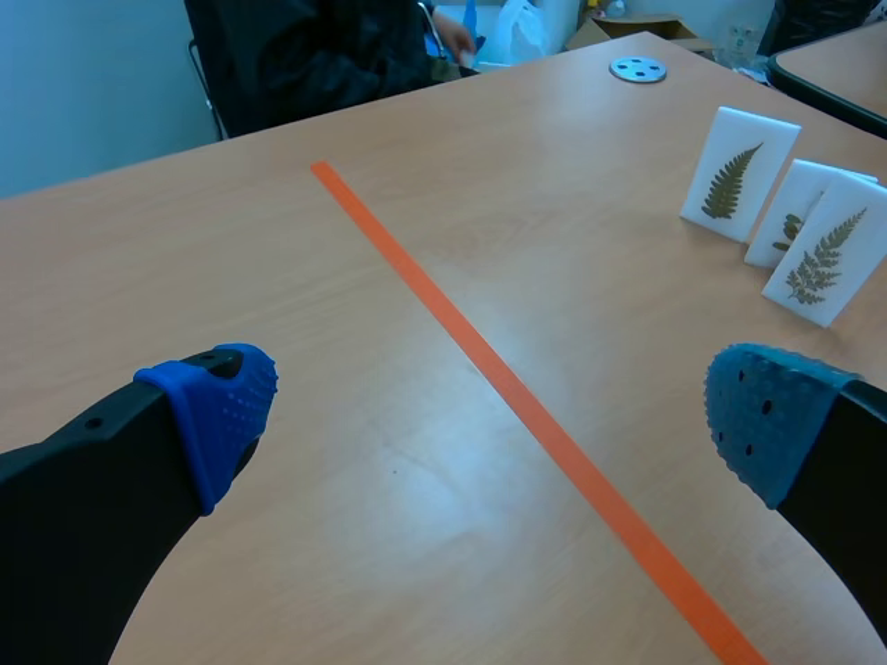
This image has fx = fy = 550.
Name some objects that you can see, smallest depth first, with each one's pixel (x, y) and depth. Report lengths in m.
orange tape strip: [697, 607]; 0.292 m
white card with fern: [841, 243]; 0.390 m
white card with fern: [805, 182]; 0.415 m
white card with fern: [743, 154]; 0.454 m
cardboard box: [668, 27]; 1.945 m

